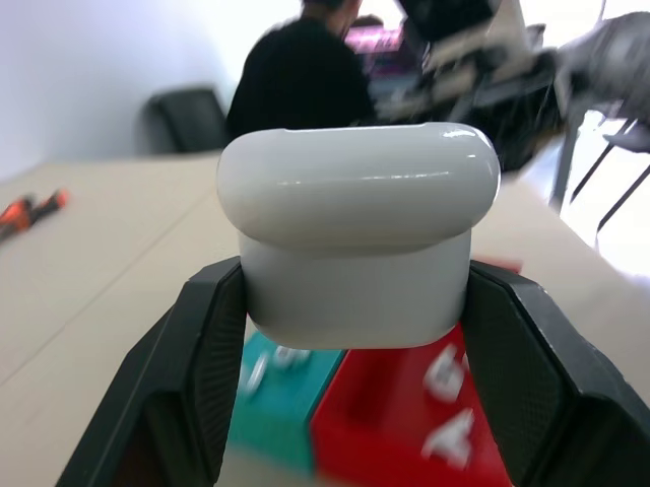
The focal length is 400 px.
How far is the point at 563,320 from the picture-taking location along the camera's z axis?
0.067 m

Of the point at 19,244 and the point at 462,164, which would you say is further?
the point at 19,244

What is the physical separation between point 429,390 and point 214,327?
0.588 ft

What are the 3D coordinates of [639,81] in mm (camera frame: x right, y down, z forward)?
(165, -85, 207)

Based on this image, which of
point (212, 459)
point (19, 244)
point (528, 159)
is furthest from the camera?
point (19, 244)

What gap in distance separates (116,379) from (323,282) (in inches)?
1.62

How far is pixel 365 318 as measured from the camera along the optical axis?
87mm

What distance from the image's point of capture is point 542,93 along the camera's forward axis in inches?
6.55

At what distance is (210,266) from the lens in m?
0.092

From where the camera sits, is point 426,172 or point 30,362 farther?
point 30,362

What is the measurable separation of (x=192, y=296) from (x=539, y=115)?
6.37 inches

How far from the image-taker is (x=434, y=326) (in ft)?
0.284

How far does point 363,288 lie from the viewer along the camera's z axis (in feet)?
0.276

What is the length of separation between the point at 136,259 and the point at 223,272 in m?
0.348

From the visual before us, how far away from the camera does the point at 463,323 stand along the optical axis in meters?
0.093

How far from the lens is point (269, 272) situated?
0.085 metres

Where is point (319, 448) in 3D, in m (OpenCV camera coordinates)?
(-0.002, 0.087, 0.169)

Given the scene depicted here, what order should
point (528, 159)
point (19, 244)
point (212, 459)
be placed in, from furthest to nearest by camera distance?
point (19, 244) > point (528, 159) > point (212, 459)

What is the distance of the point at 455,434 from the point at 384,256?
14.2 cm

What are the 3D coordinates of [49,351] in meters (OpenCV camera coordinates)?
(-0.191, 0.075, 0.278)

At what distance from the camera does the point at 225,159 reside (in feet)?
0.263

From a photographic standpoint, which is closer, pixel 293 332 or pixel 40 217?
pixel 293 332
